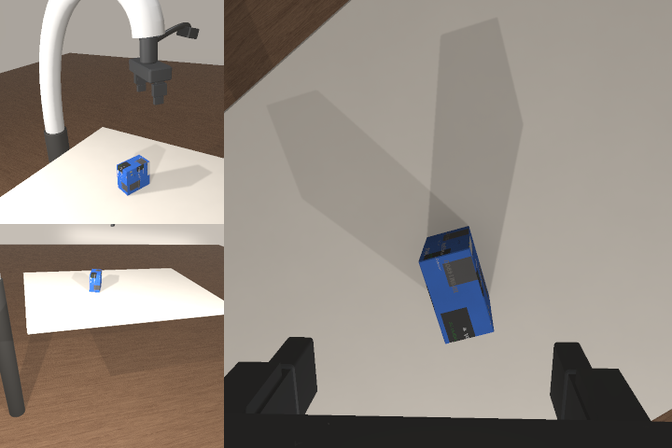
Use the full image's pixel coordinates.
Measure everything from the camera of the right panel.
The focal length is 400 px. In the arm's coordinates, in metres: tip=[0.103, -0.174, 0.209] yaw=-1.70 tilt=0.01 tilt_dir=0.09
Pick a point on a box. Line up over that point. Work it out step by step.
Box: at (456, 285)
Where the gripper would land: (453, 217)
Error right in the image ≈ 0.006 m
Error up in the image ≈ -0.040 m
Image right, in the arm's axes = (cos(yaw), sin(yaw)) = (cos(-1.70), sin(-1.70)) = (-0.129, -0.992)
Image up, in the arm's axes = (-sin(yaw), cos(yaw)) = (0.992, -0.129)
Move = error right * image right + error up * image up = 0.006 * (-0.129, -0.992) + (-0.040) * (0.992, -0.129) = (-0.040, -0.001) m
New position = tip + move = (0.103, -0.174) + (-0.040, -0.001) = (0.063, -0.175) m
Length of the move = sqrt((-0.040)^2 + (-0.001)^2) = 0.040 m
Lined up to begin with (within 0.02 m)? 0.040 >= 0.02, so no
